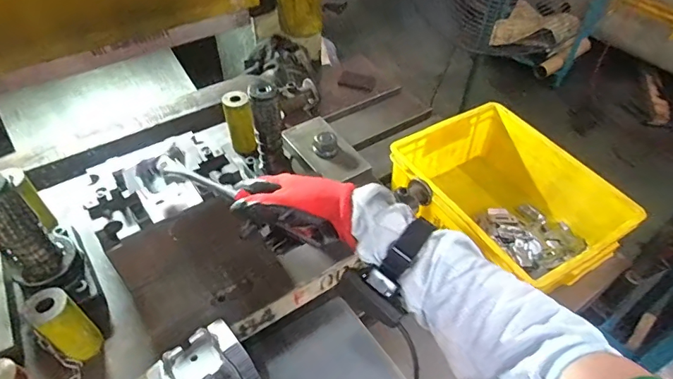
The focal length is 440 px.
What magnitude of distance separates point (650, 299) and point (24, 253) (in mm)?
1171

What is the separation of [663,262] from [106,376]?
3.207 ft

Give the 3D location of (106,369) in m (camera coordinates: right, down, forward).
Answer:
(-0.261, 0.205, 0.505)

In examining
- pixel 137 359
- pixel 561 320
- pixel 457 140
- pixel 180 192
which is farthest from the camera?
pixel 457 140

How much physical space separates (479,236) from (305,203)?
324mm

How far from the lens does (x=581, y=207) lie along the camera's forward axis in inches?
30.16

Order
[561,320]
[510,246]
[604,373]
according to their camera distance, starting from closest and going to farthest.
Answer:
1. [604,373]
2. [561,320]
3. [510,246]

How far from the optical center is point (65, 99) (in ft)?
3.913

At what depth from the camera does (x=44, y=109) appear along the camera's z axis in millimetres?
1167

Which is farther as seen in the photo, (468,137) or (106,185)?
(468,137)

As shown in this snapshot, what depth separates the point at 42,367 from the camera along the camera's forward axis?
50.1cm

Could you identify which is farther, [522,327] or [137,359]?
[137,359]

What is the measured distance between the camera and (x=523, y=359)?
0.342 m

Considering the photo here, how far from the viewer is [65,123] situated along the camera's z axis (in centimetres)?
115.0

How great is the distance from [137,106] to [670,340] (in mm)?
1396

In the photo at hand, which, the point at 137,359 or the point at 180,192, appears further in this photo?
the point at 180,192

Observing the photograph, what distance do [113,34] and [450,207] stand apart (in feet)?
1.665

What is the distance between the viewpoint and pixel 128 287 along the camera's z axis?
56.2 centimetres

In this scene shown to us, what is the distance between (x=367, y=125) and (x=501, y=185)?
33.2 centimetres

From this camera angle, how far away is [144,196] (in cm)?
55.2

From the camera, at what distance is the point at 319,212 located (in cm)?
42.3

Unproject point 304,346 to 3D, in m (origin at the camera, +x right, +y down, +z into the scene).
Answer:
(-0.047, 0.232, 0.645)

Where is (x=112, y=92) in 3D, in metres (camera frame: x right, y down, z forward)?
(-0.601, -0.260, 1.229)
